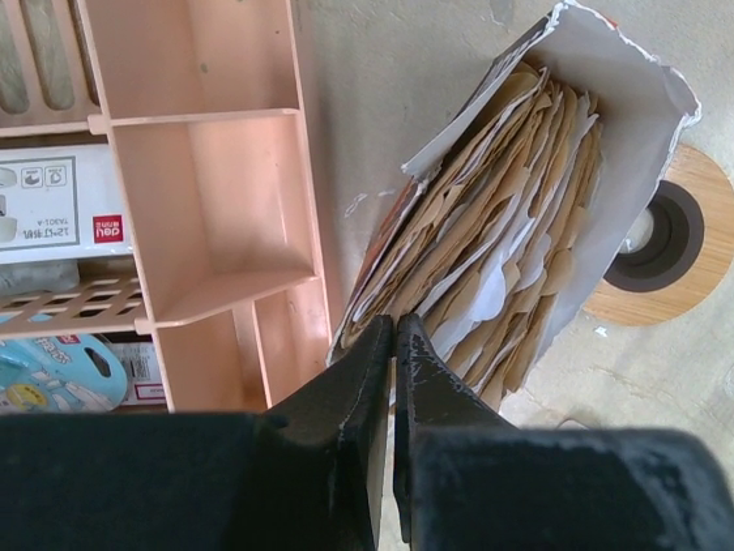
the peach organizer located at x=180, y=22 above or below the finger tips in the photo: above
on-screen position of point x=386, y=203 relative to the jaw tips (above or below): above
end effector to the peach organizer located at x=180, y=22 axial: 0.164 metres
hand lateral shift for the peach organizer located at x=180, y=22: left by 0.110 metres
